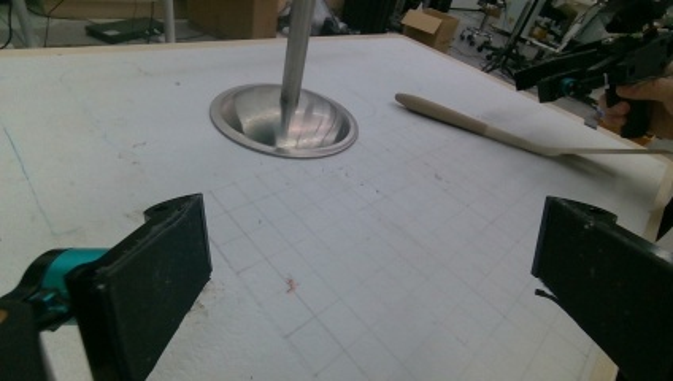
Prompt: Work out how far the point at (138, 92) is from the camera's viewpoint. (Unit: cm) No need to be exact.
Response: 33

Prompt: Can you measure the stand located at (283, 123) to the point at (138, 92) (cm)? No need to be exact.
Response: 14

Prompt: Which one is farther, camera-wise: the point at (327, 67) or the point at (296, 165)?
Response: point at (327, 67)

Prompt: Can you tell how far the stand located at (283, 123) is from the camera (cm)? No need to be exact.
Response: 34

